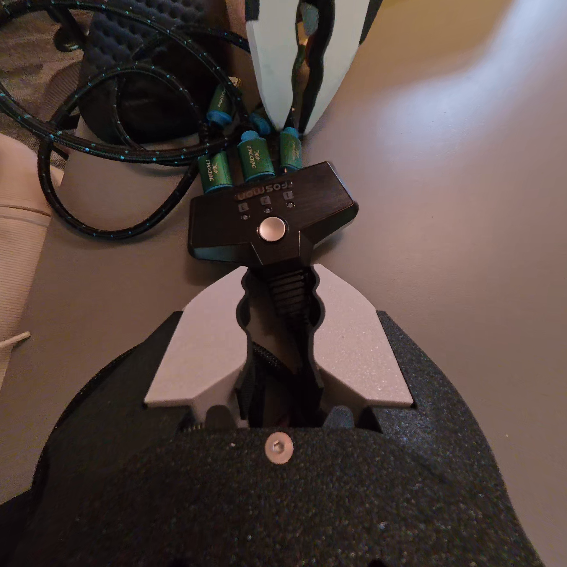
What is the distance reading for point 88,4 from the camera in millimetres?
146

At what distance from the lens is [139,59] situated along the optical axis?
7.48 inches

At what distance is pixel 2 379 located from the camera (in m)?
0.154

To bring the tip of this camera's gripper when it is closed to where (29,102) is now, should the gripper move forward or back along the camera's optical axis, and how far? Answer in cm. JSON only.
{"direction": "forward", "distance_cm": 119.1}

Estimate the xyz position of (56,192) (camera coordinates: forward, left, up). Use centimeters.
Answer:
(19.1, 18.2, 7.3)

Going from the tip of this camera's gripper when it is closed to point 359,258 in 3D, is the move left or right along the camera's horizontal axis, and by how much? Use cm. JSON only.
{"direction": "right", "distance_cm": 5.0}

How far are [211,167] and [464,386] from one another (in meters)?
0.189

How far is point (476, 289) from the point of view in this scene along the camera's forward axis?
13.7 centimetres

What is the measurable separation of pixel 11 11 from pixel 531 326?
1.105ft

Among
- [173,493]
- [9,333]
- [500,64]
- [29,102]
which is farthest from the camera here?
[29,102]

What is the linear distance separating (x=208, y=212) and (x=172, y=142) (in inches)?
3.99

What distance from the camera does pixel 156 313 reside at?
0.498ft

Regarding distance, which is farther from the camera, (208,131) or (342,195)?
(208,131)

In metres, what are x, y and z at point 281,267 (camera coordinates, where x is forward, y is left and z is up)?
(0.128, 0.001, 0.008)

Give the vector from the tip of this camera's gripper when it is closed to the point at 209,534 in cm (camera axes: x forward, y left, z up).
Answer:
(-10.5, 1.1, -5.0)

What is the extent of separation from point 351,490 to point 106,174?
24.5 centimetres

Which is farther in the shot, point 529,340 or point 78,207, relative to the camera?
point 78,207

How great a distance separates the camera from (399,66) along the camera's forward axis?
0.190 metres

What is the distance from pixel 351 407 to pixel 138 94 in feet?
0.815

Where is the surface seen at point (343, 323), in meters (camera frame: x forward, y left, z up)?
(0.088, -0.022, -0.015)

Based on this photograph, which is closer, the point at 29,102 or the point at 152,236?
the point at 152,236

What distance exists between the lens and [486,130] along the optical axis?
166 mm

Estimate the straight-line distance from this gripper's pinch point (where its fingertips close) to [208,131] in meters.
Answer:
0.107

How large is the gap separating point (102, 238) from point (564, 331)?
0.283 metres

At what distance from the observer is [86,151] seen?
12.1 cm

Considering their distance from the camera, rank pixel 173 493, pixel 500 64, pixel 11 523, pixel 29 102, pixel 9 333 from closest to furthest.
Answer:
pixel 173 493, pixel 11 523, pixel 9 333, pixel 500 64, pixel 29 102

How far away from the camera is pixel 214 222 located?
136mm
